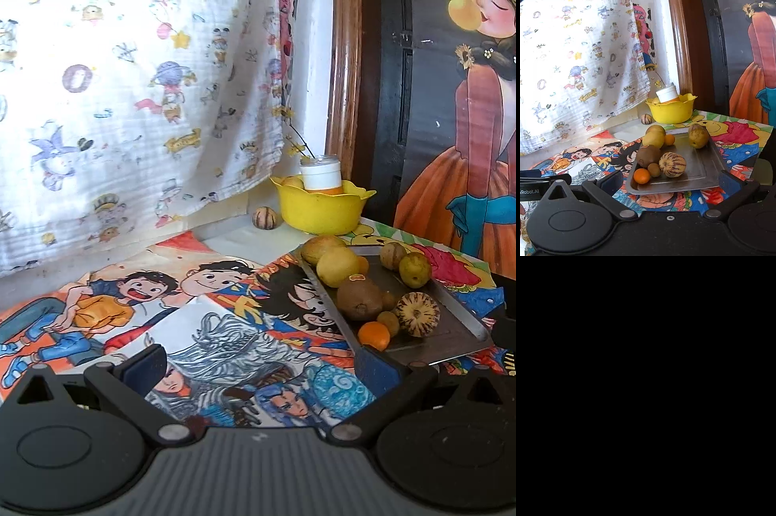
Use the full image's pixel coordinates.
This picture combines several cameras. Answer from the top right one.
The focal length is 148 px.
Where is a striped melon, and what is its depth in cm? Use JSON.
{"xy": [672, 164], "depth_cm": 27.1}
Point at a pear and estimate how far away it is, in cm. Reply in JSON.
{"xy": [698, 136], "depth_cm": 36.4}
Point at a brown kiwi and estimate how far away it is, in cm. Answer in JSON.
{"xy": [649, 155], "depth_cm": 31.7}
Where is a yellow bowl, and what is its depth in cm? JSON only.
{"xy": [672, 111], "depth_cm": 54.1}
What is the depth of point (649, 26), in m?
0.573
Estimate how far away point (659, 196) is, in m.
0.249
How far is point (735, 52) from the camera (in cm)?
64.8
